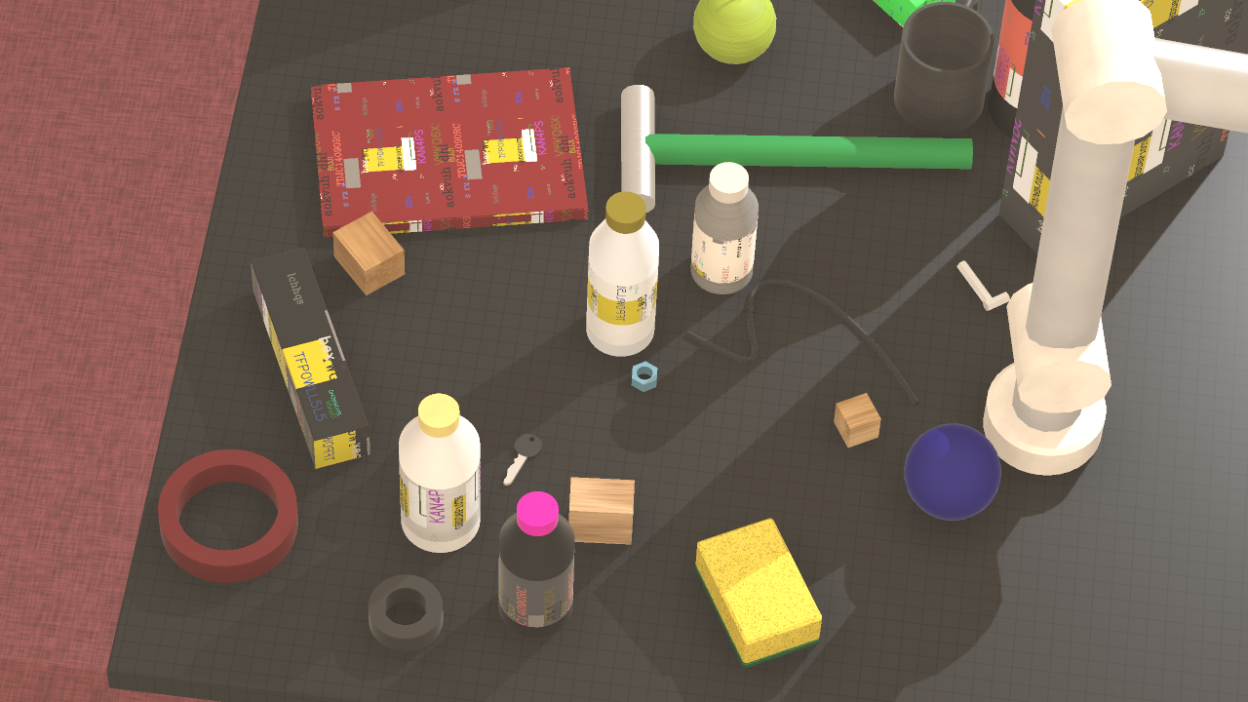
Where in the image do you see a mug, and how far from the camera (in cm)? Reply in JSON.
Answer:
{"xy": [944, 66], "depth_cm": 332.1}

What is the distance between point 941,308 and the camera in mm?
3188

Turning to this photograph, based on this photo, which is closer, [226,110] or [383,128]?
[383,128]

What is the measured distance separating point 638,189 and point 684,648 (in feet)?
1.335

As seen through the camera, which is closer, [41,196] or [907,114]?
[907,114]

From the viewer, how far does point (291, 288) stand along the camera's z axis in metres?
3.131

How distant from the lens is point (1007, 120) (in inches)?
128.83

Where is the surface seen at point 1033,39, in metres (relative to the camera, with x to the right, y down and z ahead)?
(0.308, -0.234, 3.055)

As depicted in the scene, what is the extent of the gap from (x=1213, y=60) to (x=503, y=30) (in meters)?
0.767

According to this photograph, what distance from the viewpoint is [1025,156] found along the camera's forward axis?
3156 mm

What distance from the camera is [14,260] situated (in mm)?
4278

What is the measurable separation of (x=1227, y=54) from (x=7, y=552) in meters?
1.711

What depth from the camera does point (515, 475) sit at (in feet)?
10.118

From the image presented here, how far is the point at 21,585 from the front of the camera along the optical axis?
4.051m

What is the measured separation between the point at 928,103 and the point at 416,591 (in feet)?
1.976

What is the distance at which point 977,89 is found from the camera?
10.678 feet

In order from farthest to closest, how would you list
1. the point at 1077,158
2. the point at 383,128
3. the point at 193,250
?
1. the point at 193,250
2. the point at 383,128
3. the point at 1077,158

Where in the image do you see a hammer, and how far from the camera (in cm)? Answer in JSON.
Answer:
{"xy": [764, 148], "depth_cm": 324.3}

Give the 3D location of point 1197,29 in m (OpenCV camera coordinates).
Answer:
(0.436, -0.244, 3.087)
